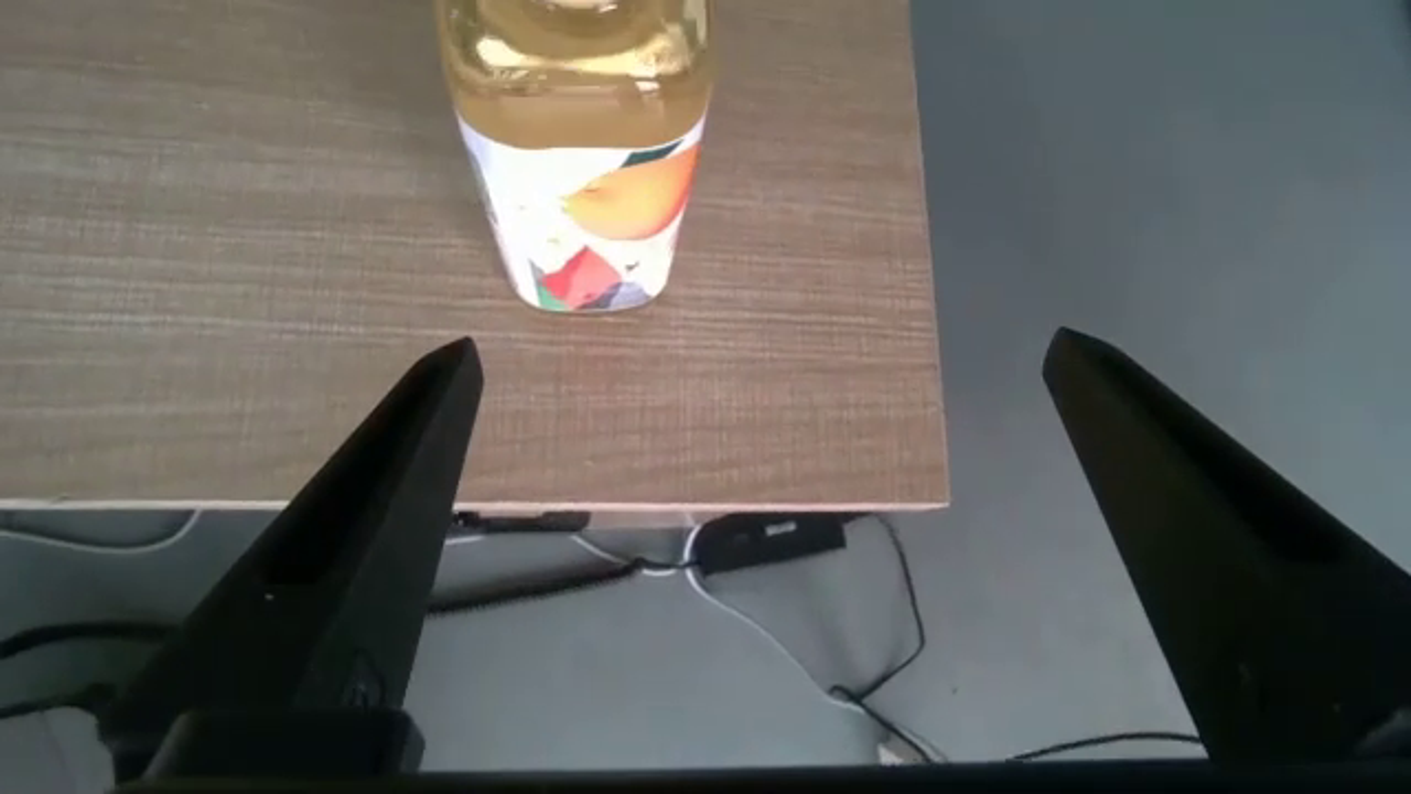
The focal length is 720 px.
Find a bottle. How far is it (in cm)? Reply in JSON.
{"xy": [580, 76], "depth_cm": 15.2}
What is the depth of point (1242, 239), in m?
1.17
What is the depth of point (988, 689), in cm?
101.3
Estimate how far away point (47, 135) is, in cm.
27.2
